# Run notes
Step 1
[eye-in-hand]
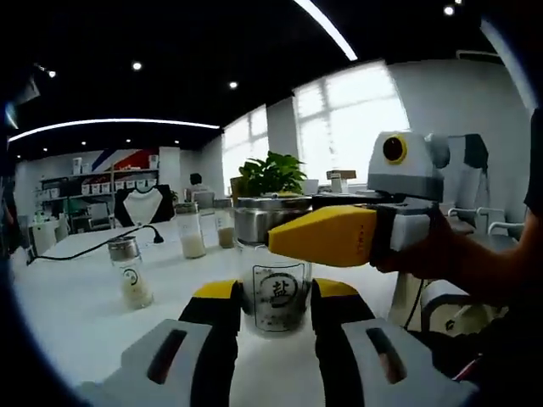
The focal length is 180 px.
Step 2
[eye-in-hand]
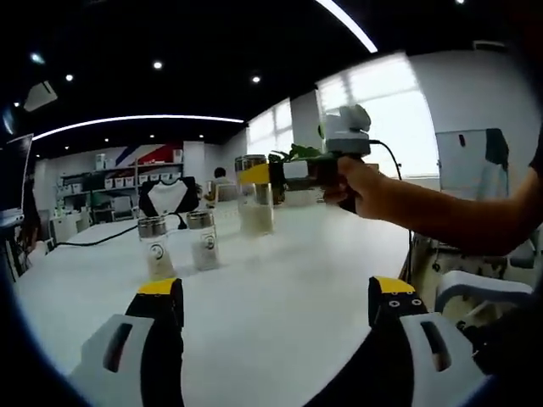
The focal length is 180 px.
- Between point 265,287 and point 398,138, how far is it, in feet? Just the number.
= 7.9
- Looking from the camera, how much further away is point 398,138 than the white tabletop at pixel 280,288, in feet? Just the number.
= 5.2
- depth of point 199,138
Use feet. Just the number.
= 16.3
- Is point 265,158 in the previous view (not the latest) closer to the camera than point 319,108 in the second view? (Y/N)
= N.
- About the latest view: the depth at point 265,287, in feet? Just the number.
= 0.6
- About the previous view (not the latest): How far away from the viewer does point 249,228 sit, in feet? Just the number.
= 0.3
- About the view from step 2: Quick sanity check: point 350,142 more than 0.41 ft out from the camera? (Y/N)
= Y.
